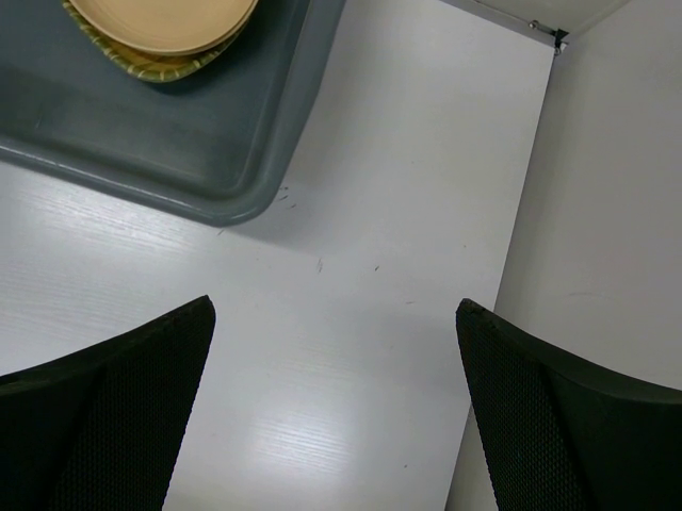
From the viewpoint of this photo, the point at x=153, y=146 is 447 millimetres away.
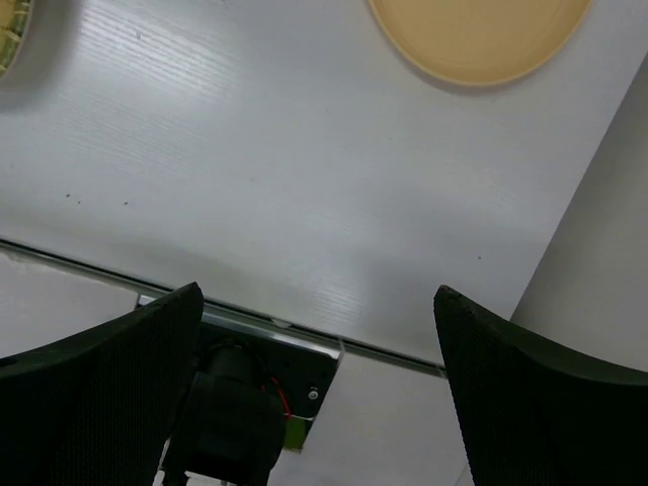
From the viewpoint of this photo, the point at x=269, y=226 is 360 millimetres away.
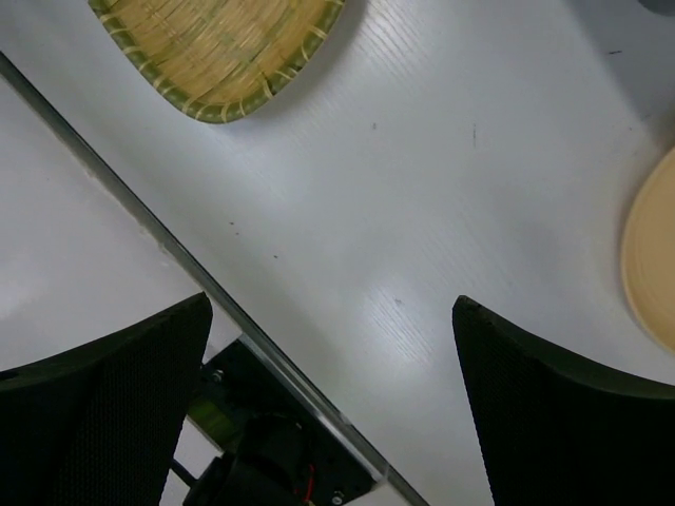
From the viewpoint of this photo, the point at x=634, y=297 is 297 millimetres away.
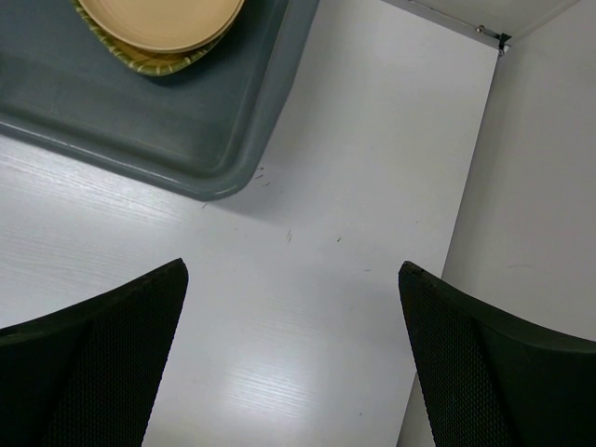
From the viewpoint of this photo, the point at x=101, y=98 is 445 millimetres away.
